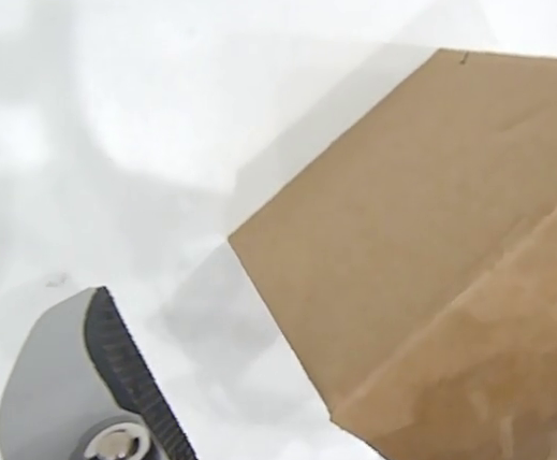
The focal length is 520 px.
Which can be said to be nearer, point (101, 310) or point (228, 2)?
point (101, 310)

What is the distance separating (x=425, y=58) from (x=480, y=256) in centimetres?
8.0

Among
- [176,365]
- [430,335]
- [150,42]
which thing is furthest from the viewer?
[176,365]

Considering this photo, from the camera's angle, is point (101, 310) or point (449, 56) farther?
point (449, 56)

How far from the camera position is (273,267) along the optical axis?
0.121m

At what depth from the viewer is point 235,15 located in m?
0.130

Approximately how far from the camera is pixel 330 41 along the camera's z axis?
0.449ft

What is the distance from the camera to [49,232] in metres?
0.135

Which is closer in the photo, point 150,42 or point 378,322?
point 378,322

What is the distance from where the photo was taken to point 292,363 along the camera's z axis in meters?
0.165

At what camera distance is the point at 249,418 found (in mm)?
167

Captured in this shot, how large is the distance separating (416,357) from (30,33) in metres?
0.102

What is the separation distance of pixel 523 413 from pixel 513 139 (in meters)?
0.054

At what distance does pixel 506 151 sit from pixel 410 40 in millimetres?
58

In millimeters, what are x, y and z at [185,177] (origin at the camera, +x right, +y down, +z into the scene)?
(-22, -12, 139)

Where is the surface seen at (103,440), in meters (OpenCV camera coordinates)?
(-0.026, 0.031, 0.079)

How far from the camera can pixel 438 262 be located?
8.8 cm

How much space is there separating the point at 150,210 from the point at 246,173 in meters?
0.025

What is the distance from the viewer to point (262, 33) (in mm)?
133

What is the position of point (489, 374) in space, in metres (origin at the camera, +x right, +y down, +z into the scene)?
(0.037, 0.025, 0.084)

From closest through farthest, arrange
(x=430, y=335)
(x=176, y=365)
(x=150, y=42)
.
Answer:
(x=430, y=335) < (x=150, y=42) < (x=176, y=365)

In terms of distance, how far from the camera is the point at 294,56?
136 millimetres
